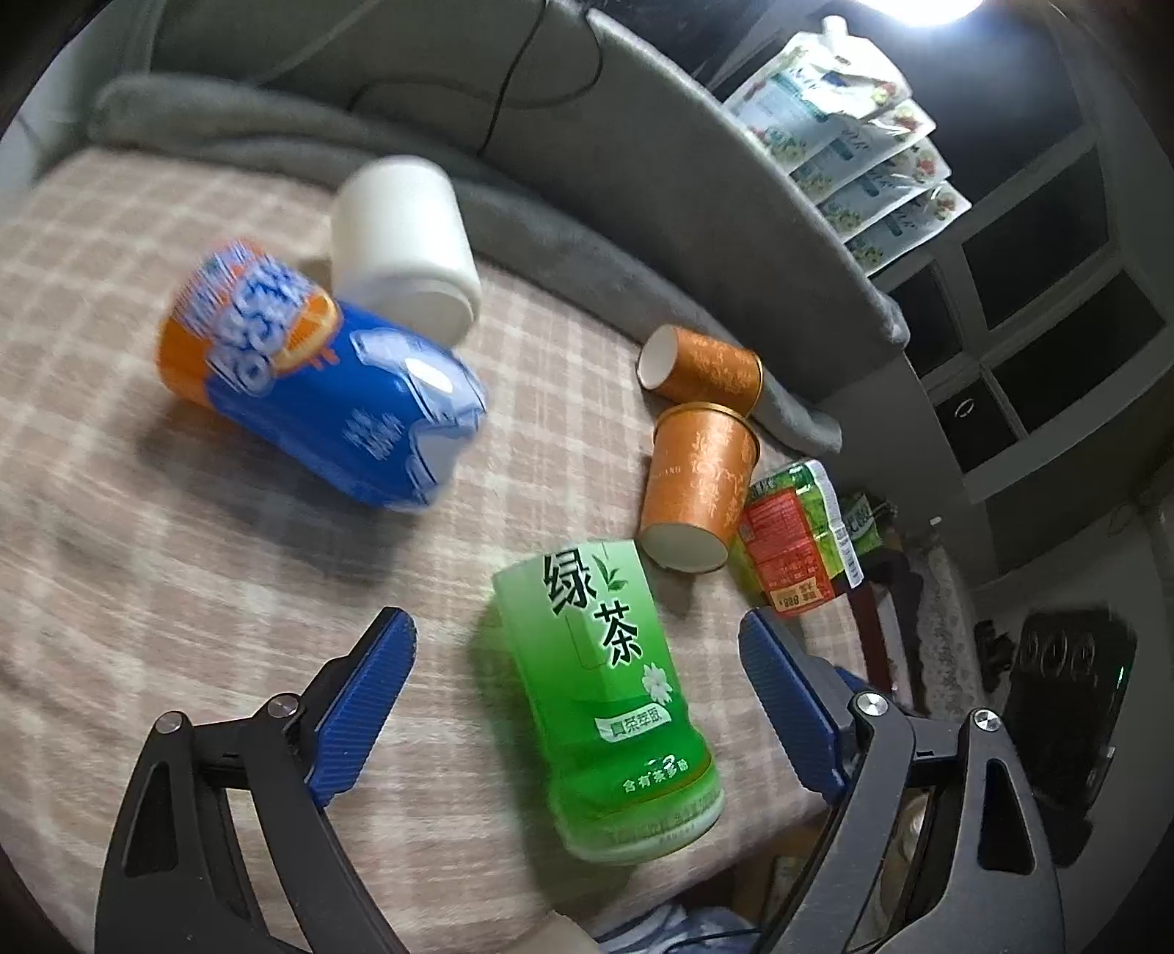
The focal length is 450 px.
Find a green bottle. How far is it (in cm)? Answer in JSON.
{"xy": [633, 789], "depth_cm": 12.1}
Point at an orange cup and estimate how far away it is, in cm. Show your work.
Position in the image: (706, 448)
Opposite edges: (679, 570), (715, 403)
Size in the image = sqrt((715 - 679)**2 + (570 - 403)**2) = 171 px
Physical size ~ 10.3 cm
Distance = focal length * physical size / size in the image = 450 * 10.3 / 171 = 27.1 cm
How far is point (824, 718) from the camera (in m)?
0.07
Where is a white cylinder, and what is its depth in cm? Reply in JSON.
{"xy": [401, 256], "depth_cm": 15.6}
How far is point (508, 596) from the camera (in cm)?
16.0
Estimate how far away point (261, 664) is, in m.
0.12
